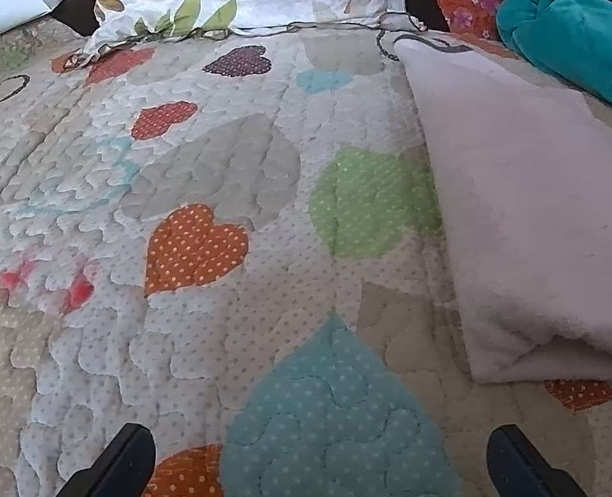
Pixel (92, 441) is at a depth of 12 centimetres.
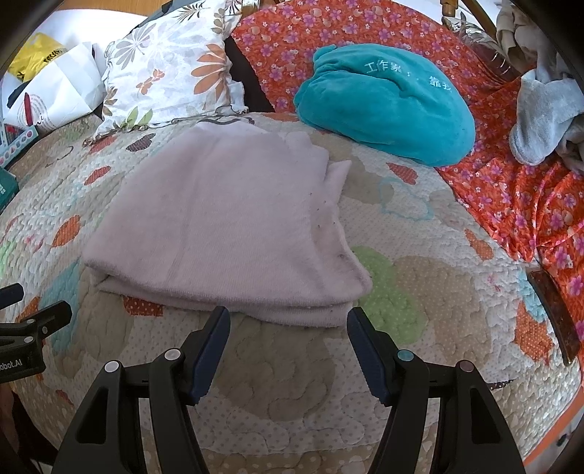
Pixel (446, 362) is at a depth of 12 centimetres.
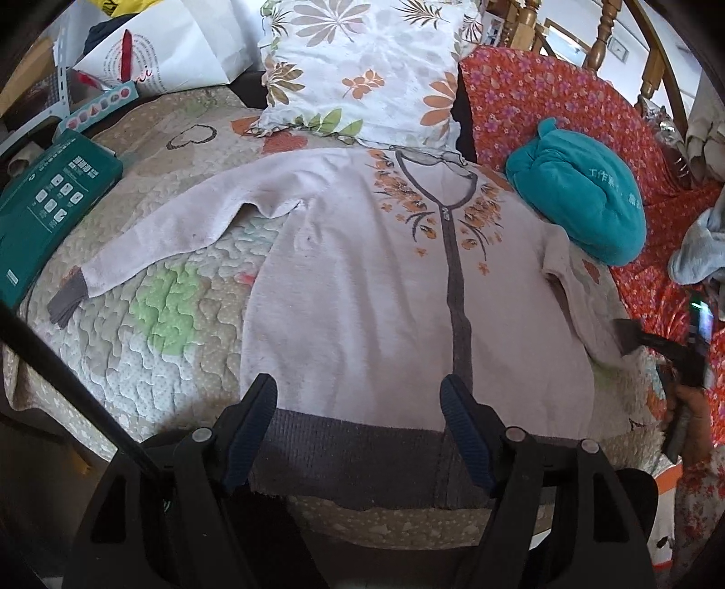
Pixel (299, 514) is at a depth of 17 centimetres.
